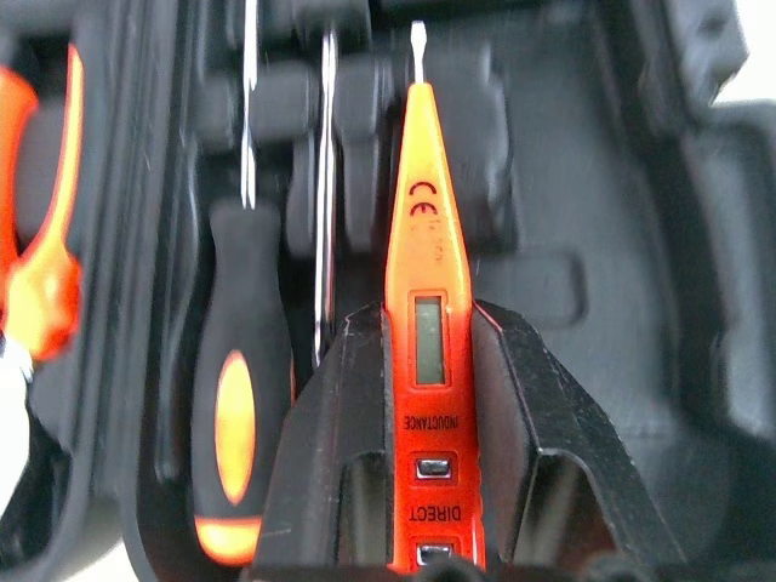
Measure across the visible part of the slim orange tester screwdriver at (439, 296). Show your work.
Real size ≈ 1.6 cm
Edges: (385, 298), (471, 296)
Size in the image = √((471 − 385)² + (298 − 296)²) = 86 px
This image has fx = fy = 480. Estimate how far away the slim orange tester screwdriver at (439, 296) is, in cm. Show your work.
Depth = focal length × real size / size in the image = 480 × 1.6 / 86 = 8.9 cm
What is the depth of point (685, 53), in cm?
10.4
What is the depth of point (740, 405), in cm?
9.2
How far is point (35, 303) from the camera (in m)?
0.118
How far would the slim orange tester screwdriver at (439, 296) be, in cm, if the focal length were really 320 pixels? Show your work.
Depth = focal length × real size / size in the image = 320 × 1.6 / 86 = 6.0 cm
